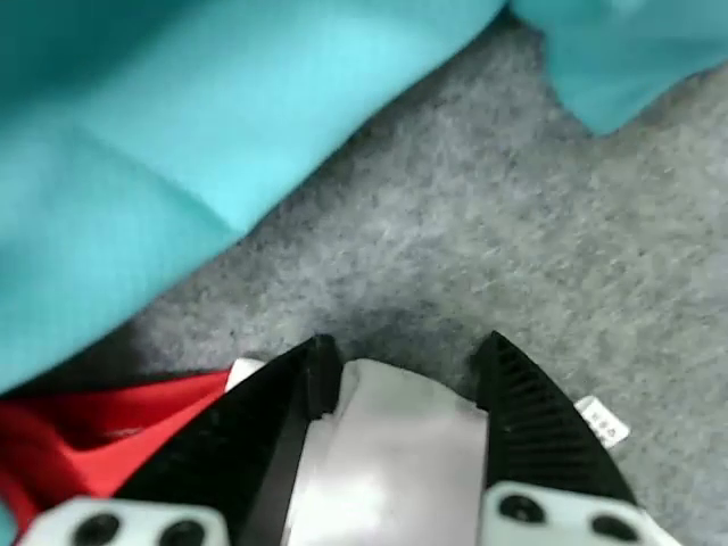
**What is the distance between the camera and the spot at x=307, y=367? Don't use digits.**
Four inches

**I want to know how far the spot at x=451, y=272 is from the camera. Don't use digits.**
Four inches

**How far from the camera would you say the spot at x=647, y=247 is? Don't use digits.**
Four inches

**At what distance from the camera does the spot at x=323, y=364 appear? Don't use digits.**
Four inches

